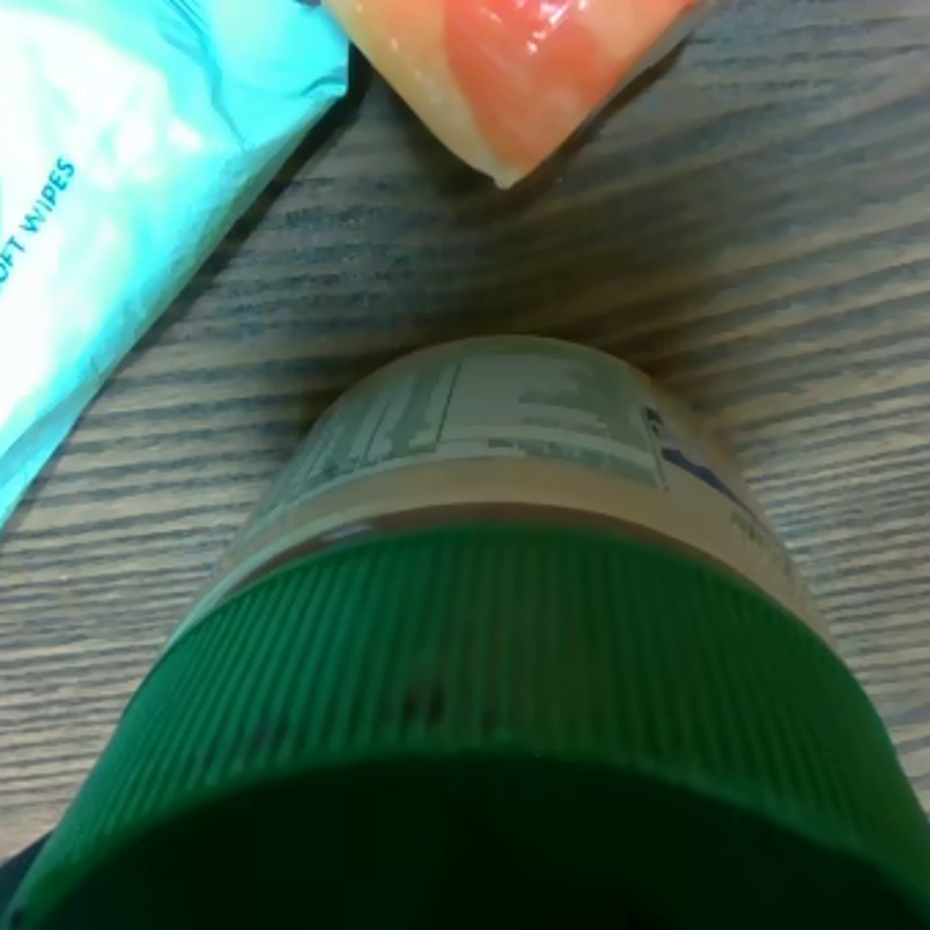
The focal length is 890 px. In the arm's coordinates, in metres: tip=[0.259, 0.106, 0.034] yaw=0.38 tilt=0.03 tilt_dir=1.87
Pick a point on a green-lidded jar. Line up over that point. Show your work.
Green-lidded jar: pixel (503, 758)
Where the gripper would land: (511, 600)
Offset right in the image ≈ 0.000 m
Offset up in the image ≈ 0.037 m, after correcting for the viewing angle (in raw pixels, the point is below the landing spot)
Image right, in the arm's axes = (cos(yaw), sin(yaw)) = (cos(0.38), sin(0.38)) = (0.929, 0.371)
Image up, in the arm's axes = (-sin(yaw), cos(yaw)) = (-0.371, 0.929)
Move = offset right × image right + offset up × image up = 0.000 × (0.929, 0.371) + 0.037 × (-0.371, 0.929) = (-0.014, 0.034) m
New position = tip + move = (0.259, 0.106) + (-0.014, 0.034) = (0.245, 0.140) m
Length of the move = √((-0.014)² + 0.034²) = 0.037 m
Lined up before moving (within 0.02 m)? 0.037 ≥ 0.02, so no
